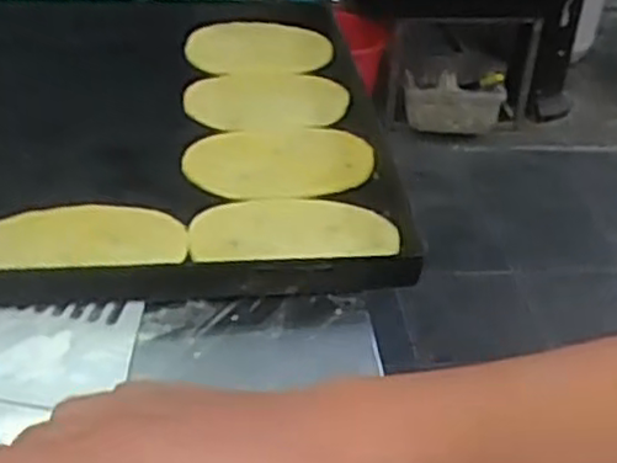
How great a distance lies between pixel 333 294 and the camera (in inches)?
21.12

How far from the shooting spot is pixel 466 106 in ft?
6.08

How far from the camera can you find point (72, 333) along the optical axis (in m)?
0.50

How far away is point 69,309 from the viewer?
20.12 inches

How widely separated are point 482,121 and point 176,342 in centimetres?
151.5

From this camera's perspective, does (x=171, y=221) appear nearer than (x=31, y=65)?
Yes

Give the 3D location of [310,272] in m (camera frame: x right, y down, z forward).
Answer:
(0.002, 0.026, 0.527)

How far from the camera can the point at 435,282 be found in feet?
5.35

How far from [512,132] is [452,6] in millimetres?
379

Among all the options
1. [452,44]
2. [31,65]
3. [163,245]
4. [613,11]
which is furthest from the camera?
[613,11]

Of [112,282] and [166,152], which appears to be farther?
[166,152]

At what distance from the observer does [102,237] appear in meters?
0.56

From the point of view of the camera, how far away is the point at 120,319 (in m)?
0.51

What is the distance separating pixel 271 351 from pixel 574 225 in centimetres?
144.1

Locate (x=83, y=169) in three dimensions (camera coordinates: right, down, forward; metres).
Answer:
(-0.172, -0.047, 0.642)

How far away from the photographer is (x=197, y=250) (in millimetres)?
552

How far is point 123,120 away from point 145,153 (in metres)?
0.04

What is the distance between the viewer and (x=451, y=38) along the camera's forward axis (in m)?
1.75

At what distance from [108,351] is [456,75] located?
143.7cm

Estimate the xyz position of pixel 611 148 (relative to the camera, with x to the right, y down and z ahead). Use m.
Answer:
(0.716, -0.197, 1.928)

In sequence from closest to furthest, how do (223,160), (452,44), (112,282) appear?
(112,282) → (223,160) → (452,44)

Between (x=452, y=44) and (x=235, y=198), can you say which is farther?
(x=452, y=44)

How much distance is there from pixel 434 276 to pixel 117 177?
1078 mm
